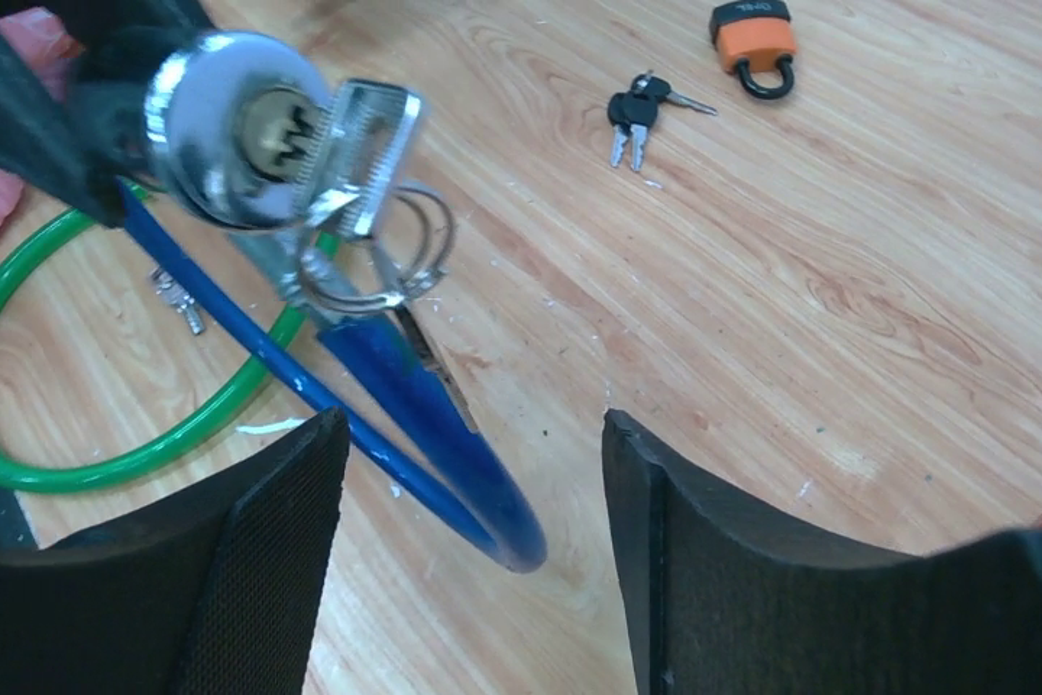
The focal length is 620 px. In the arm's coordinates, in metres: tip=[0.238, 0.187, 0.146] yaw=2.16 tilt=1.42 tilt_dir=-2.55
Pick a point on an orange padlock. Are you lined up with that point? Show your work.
Orange padlock: pixel (753, 35)
Spot straight below the gripper: (500, 554)
Gap right in the image ≈ 0.157 m
Gap up in the image ≈ 0.297 m
Image right, in the arm's axes = (cos(yaw), sin(yaw)) = (cos(2.16), sin(2.16)) = (-0.556, 0.831)
Image up, in the arm's axes = (-sin(yaw), cos(yaw)) = (-0.831, -0.556)
Move = gap right · image right + gap up · image up = 0.157 · (-0.556, 0.831) + 0.297 · (-0.831, -0.556) = (-0.334, -0.035) m
New position = tip + move = (0.238, 0.187) + (-0.334, -0.035) = (-0.096, 0.152) m
Distance to move = √((-0.334)² + (-0.035)²) = 0.336 m
Lined up (within 0.02 m)? 0.336 ≥ 0.02, so no
